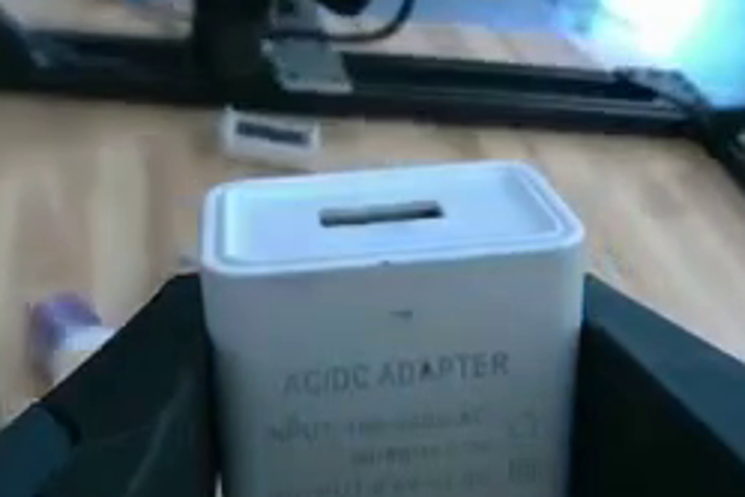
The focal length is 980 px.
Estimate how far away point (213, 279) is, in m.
0.086
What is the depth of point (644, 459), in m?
0.081
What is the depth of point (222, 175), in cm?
60.4
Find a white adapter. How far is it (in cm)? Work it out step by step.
Pixel: (393, 276)
Edges: (219, 429), (568, 400)
Span in the image = √((568 - 219)² + (429 - 400)²) = 350 px
Actual span ≈ 3.2 cm
Distance = focal length · actual span / span in the image = 980 · 3.2 / 350 = 9.0 cm
